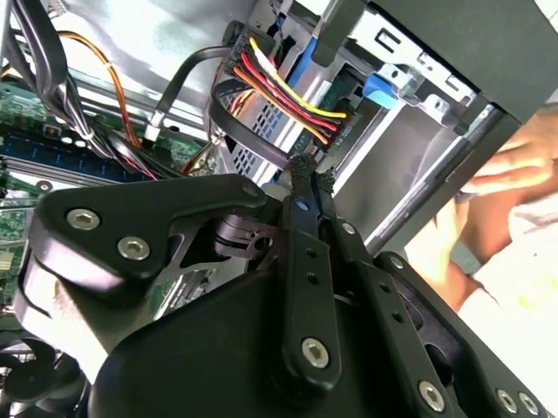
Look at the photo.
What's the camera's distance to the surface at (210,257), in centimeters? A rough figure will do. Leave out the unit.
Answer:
11
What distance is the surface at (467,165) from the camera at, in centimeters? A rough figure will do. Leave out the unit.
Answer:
19
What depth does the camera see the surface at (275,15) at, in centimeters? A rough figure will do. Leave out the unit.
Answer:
23
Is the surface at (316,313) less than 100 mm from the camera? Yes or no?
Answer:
yes
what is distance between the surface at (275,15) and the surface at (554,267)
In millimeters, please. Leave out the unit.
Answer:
585
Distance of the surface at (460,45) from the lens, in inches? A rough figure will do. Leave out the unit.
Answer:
6
